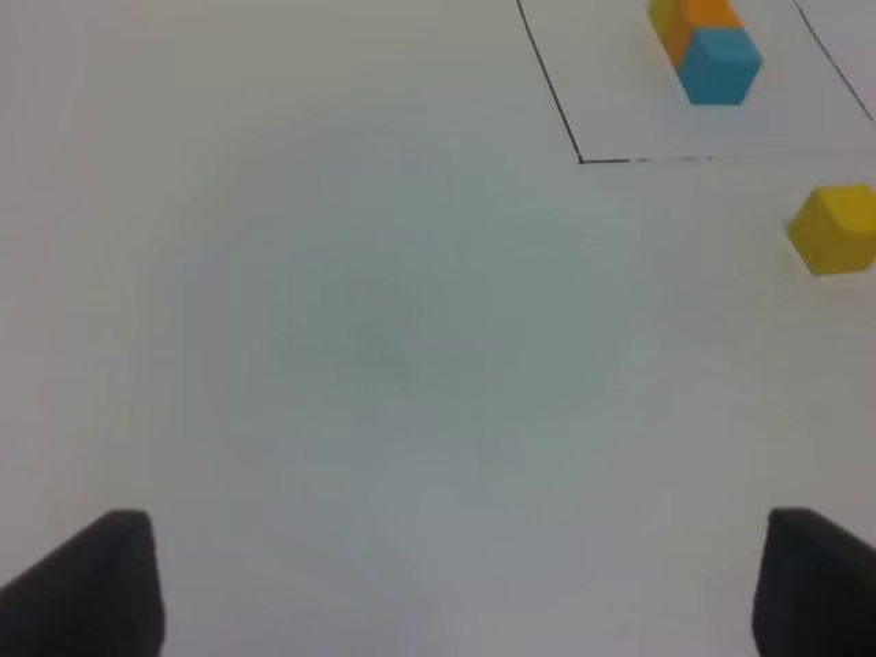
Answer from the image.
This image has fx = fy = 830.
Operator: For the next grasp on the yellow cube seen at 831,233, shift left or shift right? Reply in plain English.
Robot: To reach the yellow cube seen at 831,233, the hand has to go right.
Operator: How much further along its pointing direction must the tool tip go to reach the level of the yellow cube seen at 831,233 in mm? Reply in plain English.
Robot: Along the gripper's pointing direction, the yellow cube seen at 831,233 lies ahead of the fingertips by 368mm.
